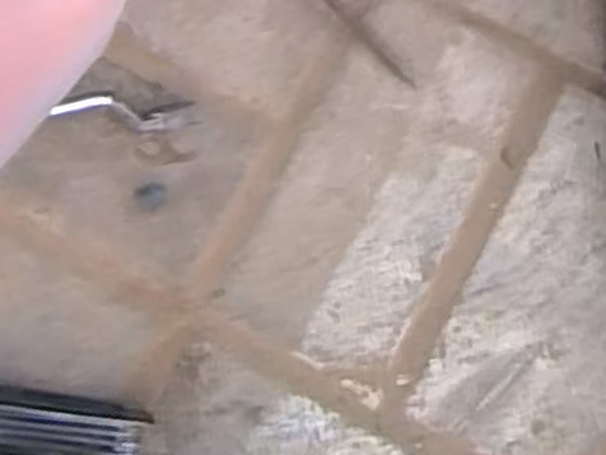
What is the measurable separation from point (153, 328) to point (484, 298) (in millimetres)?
154

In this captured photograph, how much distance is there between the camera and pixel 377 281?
0.435 metres

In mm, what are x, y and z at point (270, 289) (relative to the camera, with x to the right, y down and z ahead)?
(-15, 29, 428)

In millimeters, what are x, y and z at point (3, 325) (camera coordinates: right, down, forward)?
(-137, 45, 410)

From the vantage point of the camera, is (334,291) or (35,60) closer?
(35,60)

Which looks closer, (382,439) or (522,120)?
(382,439)

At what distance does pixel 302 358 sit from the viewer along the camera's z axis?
1.386ft

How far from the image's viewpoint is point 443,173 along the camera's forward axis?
45.1 cm

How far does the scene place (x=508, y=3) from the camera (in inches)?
18.81

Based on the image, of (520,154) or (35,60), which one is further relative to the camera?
(520,154)

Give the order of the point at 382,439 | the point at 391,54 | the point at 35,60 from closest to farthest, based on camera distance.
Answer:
the point at 35,60 < the point at 382,439 < the point at 391,54

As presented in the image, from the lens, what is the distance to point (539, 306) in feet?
1.459

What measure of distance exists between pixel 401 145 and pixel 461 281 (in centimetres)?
7.0

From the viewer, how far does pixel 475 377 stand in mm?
432

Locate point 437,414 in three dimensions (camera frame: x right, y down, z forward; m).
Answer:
(0.060, 0.084, 0.427)

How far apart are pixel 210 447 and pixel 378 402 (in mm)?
79

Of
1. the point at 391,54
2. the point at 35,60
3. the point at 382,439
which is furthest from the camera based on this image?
the point at 391,54

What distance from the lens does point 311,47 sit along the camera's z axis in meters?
0.461

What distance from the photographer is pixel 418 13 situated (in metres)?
0.471

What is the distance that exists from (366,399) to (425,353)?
35 mm

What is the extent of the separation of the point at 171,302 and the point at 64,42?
256mm

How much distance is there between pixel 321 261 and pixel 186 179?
75 mm

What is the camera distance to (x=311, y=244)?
437 mm
